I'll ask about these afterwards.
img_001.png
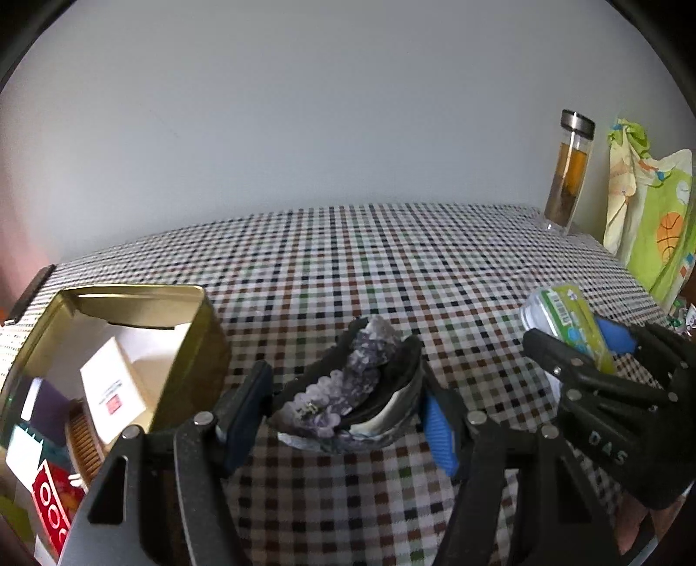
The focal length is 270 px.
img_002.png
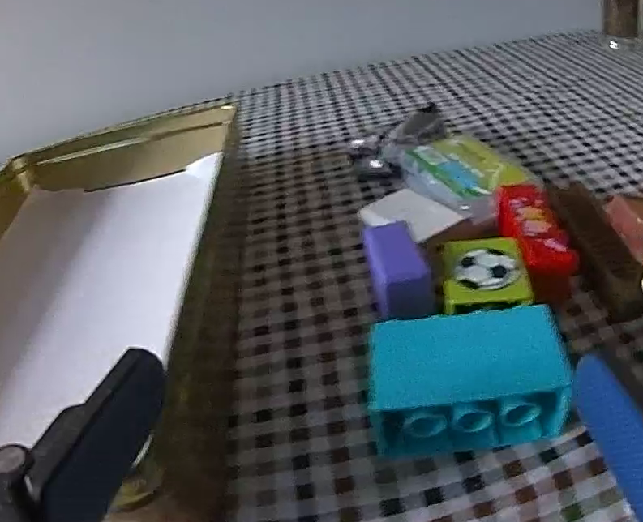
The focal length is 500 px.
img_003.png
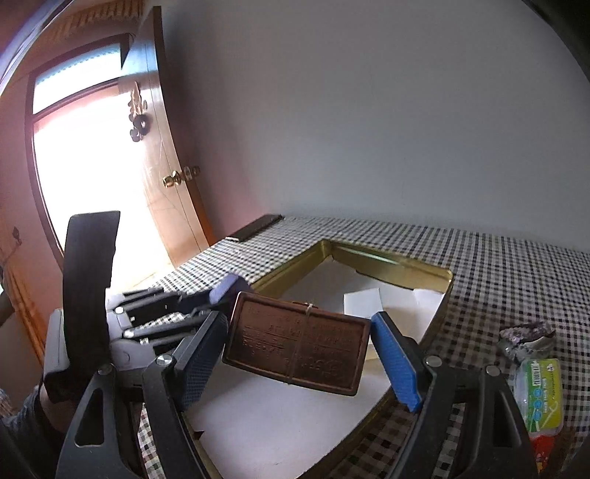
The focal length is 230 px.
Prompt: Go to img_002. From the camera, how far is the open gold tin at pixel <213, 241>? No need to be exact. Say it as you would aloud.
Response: Twenty-one centimetres.

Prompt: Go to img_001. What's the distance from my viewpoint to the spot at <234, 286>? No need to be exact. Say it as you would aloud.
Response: Twenty-three centimetres.

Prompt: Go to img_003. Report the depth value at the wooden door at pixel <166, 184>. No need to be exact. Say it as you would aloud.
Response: Seventy-seven centimetres.

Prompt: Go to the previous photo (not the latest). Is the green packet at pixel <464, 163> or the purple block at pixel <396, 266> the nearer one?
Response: The purple block.

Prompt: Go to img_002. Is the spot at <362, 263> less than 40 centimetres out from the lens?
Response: Yes.

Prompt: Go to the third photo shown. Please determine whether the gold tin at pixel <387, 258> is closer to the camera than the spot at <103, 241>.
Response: No.

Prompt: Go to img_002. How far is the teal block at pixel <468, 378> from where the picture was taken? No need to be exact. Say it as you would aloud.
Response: Fourteen centimetres.

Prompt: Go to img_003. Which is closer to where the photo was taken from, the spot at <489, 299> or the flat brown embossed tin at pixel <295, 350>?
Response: The flat brown embossed tin at pixel <295, 350>.

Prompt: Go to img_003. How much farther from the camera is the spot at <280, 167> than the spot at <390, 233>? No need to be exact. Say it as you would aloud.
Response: Nineteen centimetres.

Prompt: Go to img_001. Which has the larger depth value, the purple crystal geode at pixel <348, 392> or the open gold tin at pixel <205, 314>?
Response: The open gold tin.

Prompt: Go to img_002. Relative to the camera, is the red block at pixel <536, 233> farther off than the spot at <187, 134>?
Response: No.

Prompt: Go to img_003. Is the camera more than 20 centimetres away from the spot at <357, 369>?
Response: No.

